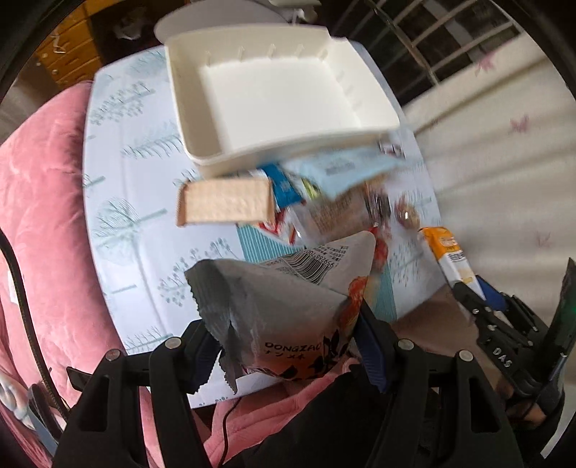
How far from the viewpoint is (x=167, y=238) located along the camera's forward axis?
25.8 cm

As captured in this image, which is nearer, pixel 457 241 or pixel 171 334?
pixel 171 334

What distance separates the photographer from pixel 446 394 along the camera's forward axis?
0.054 m

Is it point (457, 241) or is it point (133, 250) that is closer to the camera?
point (133, 250)

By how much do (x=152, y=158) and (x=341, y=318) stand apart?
30.7cm

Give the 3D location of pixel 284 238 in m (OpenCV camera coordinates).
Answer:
(-0.002, -0.006, 0.295)

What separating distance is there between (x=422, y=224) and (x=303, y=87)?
345mm

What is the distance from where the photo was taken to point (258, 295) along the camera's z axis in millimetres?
77

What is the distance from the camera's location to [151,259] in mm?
249

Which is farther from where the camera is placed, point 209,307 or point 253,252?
point 253,252

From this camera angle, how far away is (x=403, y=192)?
1.217 ft

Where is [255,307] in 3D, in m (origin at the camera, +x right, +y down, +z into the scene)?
(-0.011, 0.023, 0.076)

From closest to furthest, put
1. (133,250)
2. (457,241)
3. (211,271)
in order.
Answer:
1. (211,271)
2. (133,250)
3. (457,241)

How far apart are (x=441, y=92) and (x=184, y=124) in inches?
17.92

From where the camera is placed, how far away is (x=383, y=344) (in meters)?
0.072

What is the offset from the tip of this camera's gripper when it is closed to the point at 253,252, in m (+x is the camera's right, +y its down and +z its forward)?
(-0.042, -0.022, 0.159)

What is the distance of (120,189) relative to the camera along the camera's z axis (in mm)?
239

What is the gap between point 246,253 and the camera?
0.943 feet

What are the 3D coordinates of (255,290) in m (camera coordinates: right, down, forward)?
(-0.011, 0.017, 0.077)

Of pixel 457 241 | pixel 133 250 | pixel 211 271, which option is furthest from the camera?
pixel 457 241

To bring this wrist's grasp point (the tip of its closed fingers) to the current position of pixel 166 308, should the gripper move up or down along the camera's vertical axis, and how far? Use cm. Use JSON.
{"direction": "down", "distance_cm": 5.1}

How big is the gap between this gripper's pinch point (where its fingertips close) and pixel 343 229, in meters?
0.173

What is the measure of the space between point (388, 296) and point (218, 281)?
0.351 m

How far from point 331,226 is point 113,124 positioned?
369 millimetres

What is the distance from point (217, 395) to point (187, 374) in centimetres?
27.7

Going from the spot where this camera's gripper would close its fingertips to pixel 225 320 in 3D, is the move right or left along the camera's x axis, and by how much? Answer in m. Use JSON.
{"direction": "left", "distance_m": 0.022}

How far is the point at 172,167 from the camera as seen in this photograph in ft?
0.860
